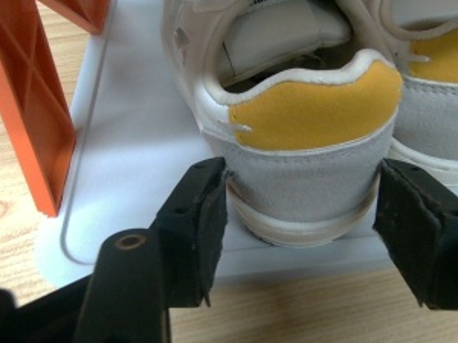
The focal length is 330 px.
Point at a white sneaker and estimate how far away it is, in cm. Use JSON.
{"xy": [289, 80], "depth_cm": 6.4}
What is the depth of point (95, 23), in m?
0.183
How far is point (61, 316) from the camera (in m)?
0.059
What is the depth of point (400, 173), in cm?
8.6
